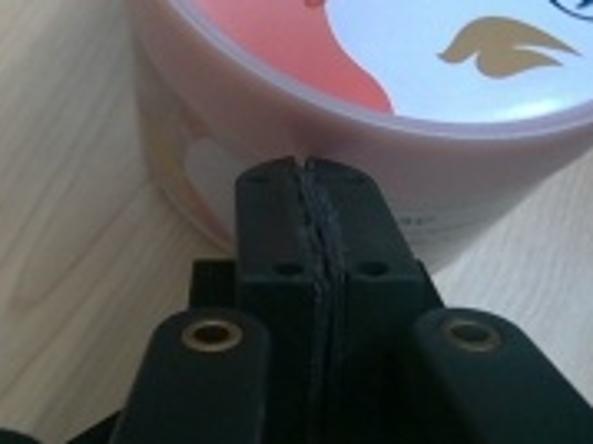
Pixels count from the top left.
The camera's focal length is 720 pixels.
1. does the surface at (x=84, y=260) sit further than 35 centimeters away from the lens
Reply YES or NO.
NO.
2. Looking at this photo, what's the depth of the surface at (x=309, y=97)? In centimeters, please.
Approximately 8.2 centimeters.
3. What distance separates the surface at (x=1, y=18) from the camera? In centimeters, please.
Approximately 16.9 centimeters.
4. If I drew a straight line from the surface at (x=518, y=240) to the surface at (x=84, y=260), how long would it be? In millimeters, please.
Approximately 98 millimeters.
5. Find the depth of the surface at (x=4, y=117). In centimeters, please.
Approximately 16.0 centimeters.
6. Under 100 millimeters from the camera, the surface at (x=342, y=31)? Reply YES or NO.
YES.
